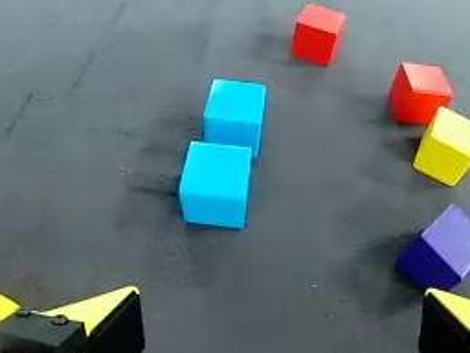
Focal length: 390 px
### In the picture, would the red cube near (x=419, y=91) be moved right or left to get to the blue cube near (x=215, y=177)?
Left.

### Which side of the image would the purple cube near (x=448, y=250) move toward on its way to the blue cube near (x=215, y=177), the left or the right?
Left.

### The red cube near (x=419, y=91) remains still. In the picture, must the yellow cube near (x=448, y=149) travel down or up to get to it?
Up.

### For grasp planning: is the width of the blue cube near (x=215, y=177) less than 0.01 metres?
No.

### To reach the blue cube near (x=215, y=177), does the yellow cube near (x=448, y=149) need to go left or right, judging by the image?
Left.

